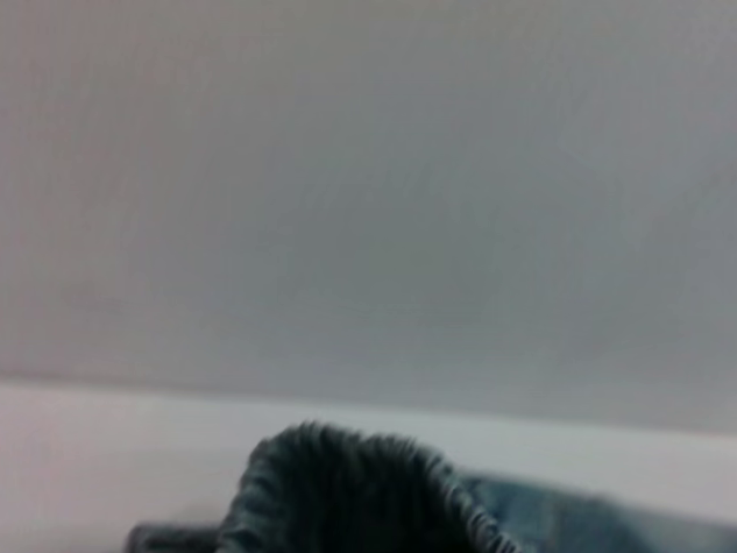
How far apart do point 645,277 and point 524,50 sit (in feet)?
0.58

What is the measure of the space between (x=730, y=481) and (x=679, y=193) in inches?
10.70

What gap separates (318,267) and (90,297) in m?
0.10

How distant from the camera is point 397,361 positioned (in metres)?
0.38

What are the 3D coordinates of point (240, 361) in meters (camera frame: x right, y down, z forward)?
(-0.063, 0.042, 0.347)

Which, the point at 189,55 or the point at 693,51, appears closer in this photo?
the point at 189,55

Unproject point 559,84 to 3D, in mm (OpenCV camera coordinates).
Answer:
(80, -81, 301)

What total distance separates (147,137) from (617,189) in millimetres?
222

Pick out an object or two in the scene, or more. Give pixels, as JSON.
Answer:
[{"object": "waist", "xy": [346, 487]}]

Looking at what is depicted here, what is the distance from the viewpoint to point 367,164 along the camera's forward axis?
29.6cm

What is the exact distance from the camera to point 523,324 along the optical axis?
394 mm

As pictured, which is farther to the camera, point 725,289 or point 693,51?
point 725,289

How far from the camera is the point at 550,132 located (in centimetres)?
31.5

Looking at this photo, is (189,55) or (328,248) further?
(328,248)

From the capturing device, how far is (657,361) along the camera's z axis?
46.5 cm

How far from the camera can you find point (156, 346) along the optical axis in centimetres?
32.5

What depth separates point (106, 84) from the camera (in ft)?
0.81

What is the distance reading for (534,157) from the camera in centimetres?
32.1
